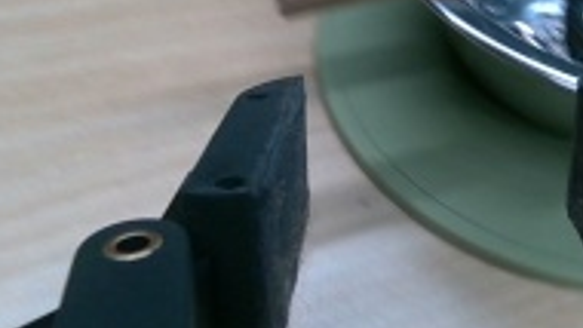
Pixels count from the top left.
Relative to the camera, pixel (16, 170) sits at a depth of 17.8cm.
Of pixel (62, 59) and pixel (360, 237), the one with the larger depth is pixel (62, 59).
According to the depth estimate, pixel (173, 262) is 6.9cm from the camera.
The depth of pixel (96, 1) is 21.5cm.
